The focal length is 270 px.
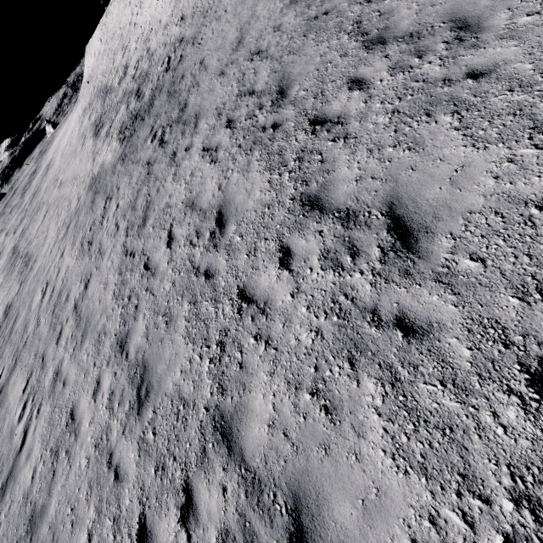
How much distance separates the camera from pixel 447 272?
10.9ft

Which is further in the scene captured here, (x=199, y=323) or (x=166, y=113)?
(x=166, y=113)

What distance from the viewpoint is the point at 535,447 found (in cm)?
237

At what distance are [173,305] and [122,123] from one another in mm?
16814

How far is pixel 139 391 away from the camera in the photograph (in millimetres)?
5715

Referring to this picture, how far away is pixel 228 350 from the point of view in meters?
4.77

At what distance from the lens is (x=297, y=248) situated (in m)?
4.83

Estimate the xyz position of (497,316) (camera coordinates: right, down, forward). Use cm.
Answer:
(240, 47, 288)

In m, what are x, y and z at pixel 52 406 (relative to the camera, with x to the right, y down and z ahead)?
(-6.21, 3.83, 7.68)

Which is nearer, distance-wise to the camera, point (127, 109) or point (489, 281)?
point (489, 281)

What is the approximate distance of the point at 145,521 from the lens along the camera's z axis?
4.34m

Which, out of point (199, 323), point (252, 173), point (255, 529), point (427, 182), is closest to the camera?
point (255, 529)

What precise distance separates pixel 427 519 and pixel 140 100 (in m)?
21.7

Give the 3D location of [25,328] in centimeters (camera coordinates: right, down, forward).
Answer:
(-1118, 260, 1231)

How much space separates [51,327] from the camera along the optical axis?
10.3 metres

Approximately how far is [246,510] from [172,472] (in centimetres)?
157

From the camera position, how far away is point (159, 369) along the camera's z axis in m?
5.64

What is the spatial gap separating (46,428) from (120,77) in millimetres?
28730

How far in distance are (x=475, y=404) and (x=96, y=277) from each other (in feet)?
35.4

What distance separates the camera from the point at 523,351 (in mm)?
2660

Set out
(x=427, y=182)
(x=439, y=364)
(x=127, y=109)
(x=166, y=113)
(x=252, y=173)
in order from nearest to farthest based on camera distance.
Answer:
(x=439, y=364), (x=427, y=182), (x=252, y=173), (x=166, y=113), (x=127, y=109)

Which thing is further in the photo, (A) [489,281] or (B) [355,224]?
(B) [355,224]

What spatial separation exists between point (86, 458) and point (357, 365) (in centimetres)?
625
